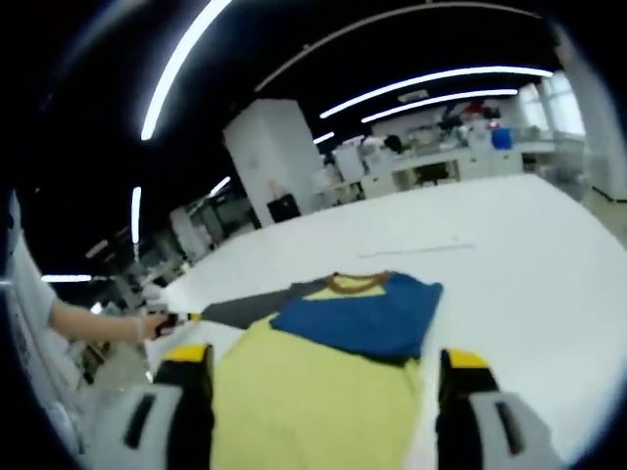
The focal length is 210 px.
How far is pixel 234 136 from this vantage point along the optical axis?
275.7 centimetres

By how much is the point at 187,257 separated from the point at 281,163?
409.0 centimetres

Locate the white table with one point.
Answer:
(509, 235)

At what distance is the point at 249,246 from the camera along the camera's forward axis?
123.4 centimetres

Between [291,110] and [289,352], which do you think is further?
[291,110]

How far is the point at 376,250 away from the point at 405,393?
386 mm

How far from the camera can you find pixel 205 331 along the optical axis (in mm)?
473

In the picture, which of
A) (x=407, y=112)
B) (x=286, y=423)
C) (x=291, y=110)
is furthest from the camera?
(x=407, y=112)

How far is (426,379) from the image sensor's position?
0.179m

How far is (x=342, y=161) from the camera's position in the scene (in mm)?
2351

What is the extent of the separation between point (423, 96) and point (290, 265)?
6.430 m

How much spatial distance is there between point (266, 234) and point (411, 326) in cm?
123.5

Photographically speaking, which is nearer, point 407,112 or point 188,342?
point 188,342

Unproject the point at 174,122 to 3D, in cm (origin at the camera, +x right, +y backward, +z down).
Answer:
(-243.3, -219.0, -216.4)

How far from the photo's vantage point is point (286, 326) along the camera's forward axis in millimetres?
370

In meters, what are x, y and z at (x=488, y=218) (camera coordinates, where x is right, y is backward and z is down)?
(0.440, -0.412, -0.095)

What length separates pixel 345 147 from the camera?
226.8 centimetres

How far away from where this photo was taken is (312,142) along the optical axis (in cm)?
318.0
